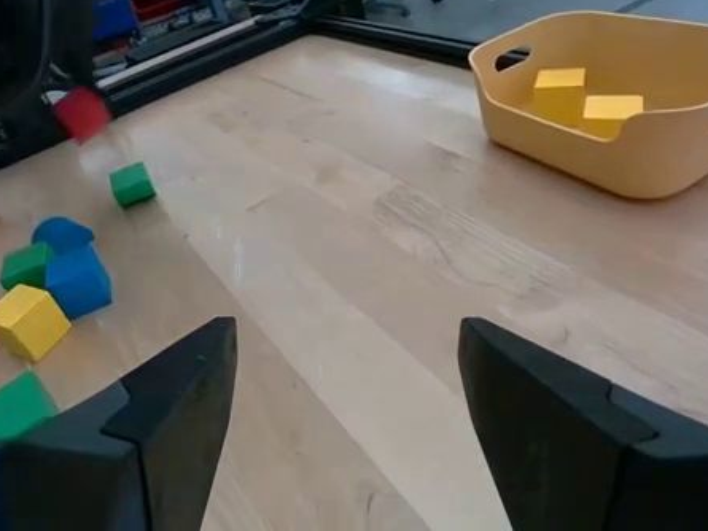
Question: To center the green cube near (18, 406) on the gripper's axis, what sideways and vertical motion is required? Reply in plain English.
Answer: It's 14.4 centimeters to the left and 10.1 centimeters down.

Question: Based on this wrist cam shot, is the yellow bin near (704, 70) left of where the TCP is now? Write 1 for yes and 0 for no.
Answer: 0

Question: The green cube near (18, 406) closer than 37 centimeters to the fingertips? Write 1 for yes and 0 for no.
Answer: 1

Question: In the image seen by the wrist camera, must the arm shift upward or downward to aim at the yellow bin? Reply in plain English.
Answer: It's up.

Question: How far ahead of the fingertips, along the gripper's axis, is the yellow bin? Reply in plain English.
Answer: Still 22.2 centimeters.

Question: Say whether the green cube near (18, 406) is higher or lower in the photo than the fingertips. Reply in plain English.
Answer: In the photo, the green cube near (18, 406) appears lower than the fingertips.

